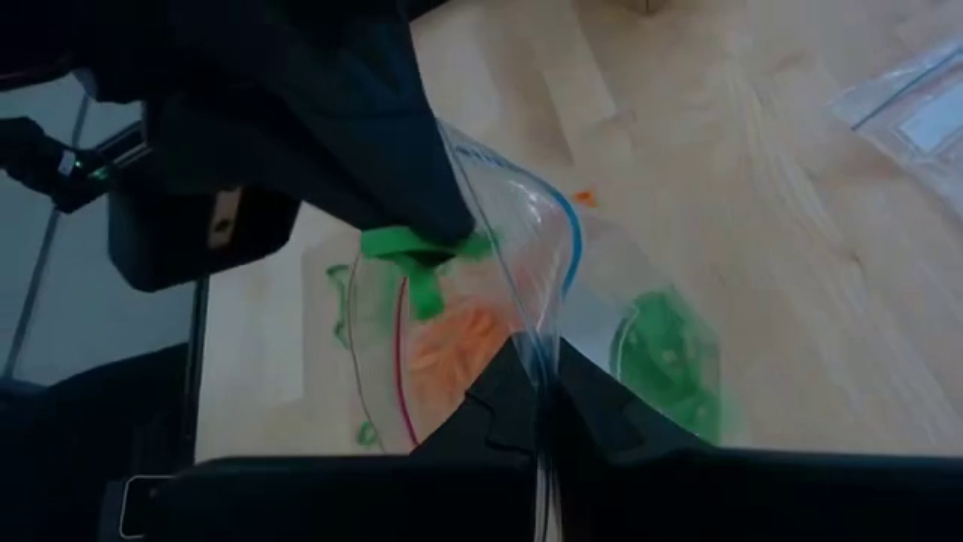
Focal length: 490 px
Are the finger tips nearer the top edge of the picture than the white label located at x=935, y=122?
No.
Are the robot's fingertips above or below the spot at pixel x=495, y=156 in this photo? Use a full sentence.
In the photo, the robot's fingertips are below the spot at pixel x=495, y=156.
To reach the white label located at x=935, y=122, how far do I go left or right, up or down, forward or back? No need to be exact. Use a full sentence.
To land the fingertips on the white label located at x=935, y=122, translate the gripper 10 inches right, 2 inches up and 7 inches forward.
